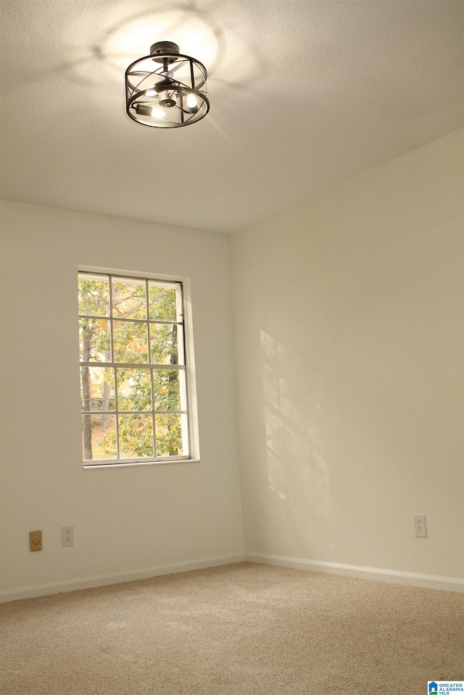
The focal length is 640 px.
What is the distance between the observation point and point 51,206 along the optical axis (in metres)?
4.34

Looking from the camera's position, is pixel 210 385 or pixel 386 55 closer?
pixel 386 55

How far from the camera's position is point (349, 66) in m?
2.90

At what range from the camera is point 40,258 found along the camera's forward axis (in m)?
4.27

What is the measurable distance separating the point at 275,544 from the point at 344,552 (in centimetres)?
67

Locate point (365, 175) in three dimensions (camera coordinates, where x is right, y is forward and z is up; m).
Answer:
(0.84, 4.08, 1.09)

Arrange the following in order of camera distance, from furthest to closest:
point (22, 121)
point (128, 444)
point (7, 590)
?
point (128, 444)
point (7, 590)
point (22, 121)

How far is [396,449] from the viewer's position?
3.80m

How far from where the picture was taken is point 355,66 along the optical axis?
9.54ft

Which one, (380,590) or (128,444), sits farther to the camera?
(128,444)

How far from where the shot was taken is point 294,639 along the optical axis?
2742 millimetres

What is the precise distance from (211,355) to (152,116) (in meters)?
2.43

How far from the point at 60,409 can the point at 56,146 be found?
167cm

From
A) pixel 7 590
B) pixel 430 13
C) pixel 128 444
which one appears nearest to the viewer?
pixel 430 13

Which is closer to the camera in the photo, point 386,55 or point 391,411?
point 386,55

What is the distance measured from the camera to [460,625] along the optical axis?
2.80m

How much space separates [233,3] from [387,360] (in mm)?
2205

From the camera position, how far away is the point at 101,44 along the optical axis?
2.65 m

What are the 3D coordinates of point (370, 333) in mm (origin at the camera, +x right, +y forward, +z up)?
(864, 4008, 88)

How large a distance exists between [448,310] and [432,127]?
3.30 ft

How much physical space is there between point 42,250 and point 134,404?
124 cm

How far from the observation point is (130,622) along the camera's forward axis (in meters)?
3.17

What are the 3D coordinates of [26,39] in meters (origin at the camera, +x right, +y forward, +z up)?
(-0.82, 2.57, 1.23)
